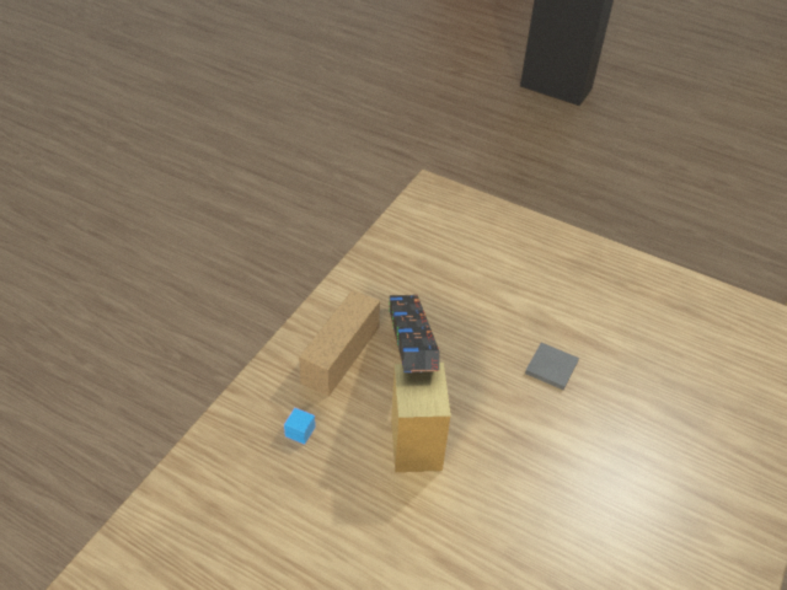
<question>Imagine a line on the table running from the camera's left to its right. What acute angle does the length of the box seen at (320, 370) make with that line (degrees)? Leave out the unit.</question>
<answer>62</answer>
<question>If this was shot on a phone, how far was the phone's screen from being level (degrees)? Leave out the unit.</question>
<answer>43</answer>
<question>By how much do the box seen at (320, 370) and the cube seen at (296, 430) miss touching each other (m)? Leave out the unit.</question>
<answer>0.051</answer>
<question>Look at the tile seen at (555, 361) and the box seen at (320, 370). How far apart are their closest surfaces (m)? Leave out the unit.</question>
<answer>0.215</answer>
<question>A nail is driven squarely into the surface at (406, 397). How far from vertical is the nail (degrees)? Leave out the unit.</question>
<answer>0</answer>
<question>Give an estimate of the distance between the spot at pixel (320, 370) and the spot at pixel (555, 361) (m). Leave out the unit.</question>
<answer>0.326</answer>
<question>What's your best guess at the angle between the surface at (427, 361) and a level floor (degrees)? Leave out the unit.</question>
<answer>58</answer>
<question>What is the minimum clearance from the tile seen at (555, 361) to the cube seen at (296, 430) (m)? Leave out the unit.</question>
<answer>0.296</answer>
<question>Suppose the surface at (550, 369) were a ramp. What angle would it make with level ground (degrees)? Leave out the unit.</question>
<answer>0</answer>
